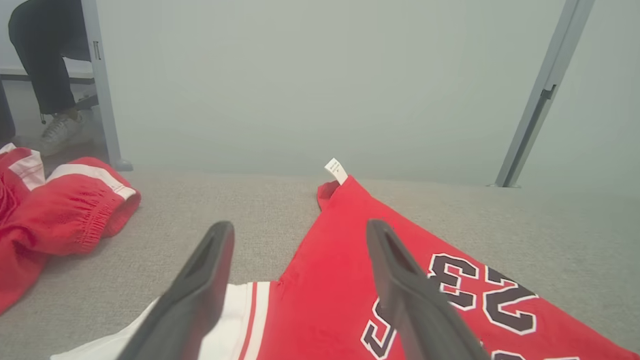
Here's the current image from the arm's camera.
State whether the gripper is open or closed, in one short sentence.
The gripper is open.

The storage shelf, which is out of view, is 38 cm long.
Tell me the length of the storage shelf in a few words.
38 cm long

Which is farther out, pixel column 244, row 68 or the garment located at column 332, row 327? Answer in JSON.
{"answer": "pixel column 244, row 68"}

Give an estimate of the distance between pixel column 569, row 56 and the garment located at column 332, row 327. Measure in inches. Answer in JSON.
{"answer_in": 34.9}

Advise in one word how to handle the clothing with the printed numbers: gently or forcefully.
Gently

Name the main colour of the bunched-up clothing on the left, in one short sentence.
It is mainly red with some white.

